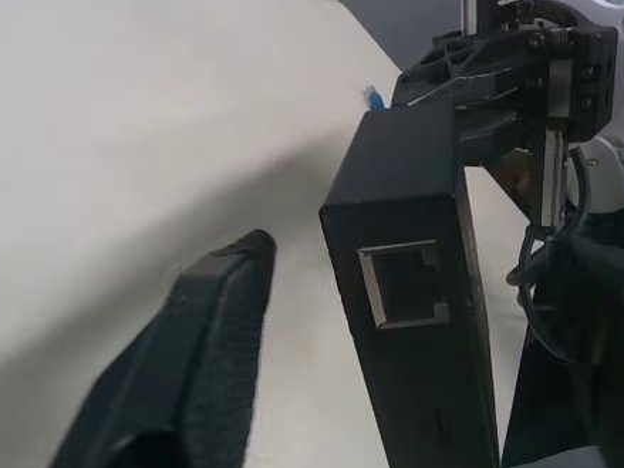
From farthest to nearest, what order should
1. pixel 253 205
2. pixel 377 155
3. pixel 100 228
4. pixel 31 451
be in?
pixel 253 205 > pixel 100 228 > pixel 31 451 > pixel 377 155

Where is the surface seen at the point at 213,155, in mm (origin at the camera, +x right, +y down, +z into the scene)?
(-51, -41, 297)

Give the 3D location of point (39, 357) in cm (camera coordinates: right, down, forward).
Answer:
(-7.9, 3.6, 17.1)

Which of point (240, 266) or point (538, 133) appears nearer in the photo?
point (240, 266)

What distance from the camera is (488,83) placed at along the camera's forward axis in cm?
15.3

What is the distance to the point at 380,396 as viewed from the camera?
100 mm

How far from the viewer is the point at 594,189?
0.277 m

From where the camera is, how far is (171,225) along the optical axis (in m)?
0.246

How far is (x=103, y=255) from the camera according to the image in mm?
211

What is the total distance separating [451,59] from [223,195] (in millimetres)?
148

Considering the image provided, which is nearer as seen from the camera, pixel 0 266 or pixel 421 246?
pixel 421 246

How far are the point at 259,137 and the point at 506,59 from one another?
19.8 cm

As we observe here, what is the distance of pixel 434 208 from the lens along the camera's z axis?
0.085m

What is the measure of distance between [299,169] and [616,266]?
10.95 inches

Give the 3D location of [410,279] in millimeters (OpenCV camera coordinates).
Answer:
(16, 7, 90)

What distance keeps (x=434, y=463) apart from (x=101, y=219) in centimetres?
16.4

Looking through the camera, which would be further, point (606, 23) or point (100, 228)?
point (100, 228)

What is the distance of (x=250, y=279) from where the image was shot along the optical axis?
0.092m

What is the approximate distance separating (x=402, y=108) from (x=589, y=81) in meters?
0.076

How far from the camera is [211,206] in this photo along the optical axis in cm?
27.1

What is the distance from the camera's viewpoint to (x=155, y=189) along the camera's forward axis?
0.252m

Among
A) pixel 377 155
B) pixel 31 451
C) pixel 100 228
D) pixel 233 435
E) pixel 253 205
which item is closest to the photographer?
pixel 233 435

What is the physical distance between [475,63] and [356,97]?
35.2 cm
